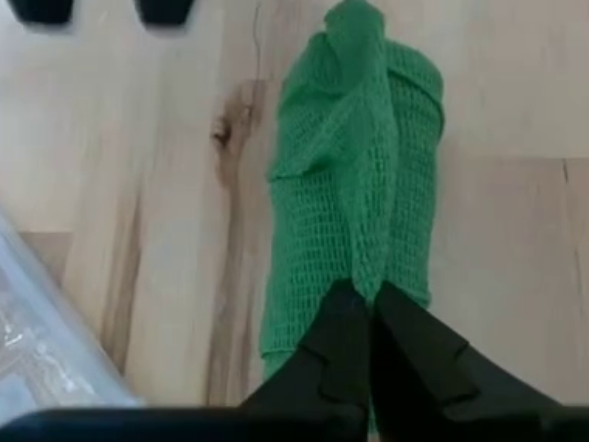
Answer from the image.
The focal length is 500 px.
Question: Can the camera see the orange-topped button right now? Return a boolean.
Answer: false

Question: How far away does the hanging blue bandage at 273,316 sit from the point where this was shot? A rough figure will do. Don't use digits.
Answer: hanging blue bandage not visible

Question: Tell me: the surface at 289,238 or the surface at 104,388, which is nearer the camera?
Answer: the surface at 289,238

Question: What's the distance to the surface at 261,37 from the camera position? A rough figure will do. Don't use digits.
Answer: nineteen centimetres

